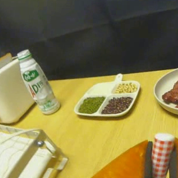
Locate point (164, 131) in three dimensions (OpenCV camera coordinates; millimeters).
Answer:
(134, 94, 325)

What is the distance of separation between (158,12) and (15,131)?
61.5 cm

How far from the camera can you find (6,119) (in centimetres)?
51.6

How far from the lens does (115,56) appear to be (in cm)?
72.6

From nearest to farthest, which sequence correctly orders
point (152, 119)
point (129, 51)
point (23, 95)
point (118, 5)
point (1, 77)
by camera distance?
point (152, 119)
point (1, 77)
point (23, 95)
point (118, 5)
point (129, 51)

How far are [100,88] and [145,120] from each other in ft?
0.658

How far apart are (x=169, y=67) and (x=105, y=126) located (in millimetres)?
429

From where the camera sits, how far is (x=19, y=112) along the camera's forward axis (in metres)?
0.542

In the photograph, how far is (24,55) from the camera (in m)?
0.461

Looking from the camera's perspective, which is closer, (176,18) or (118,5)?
(176,18)

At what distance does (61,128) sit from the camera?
1.478 feet

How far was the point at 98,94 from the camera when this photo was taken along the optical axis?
0.509 m

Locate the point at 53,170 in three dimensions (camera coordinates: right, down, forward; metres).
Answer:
(-0.080, 0.168, 0.313)

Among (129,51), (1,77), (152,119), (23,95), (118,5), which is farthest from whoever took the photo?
(129,51)

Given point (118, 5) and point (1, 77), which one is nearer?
point (1, 77)

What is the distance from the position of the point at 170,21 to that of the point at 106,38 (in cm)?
25.2

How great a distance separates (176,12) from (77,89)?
18.27 inches

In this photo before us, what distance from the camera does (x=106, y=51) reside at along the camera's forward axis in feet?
2.388

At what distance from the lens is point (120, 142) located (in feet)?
1.123

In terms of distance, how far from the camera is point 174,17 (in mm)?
572

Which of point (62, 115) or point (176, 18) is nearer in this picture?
point (62, 115)

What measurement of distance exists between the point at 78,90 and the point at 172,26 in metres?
0.420

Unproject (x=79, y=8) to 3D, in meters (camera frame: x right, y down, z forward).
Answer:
(-0.061, -0.350, 0.679)
